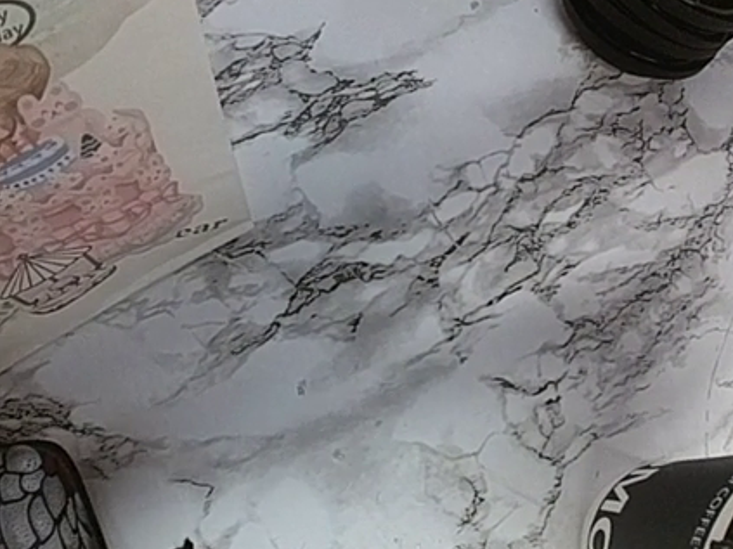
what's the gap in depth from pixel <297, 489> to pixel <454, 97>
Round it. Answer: 5 centimeters
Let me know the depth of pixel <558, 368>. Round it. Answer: 23 centimeters
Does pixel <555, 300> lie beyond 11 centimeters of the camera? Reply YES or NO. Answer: YES
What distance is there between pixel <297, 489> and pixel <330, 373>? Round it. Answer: 5 centimeters
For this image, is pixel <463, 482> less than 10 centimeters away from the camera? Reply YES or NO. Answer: NO
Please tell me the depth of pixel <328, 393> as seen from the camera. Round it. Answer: 22 centimeters
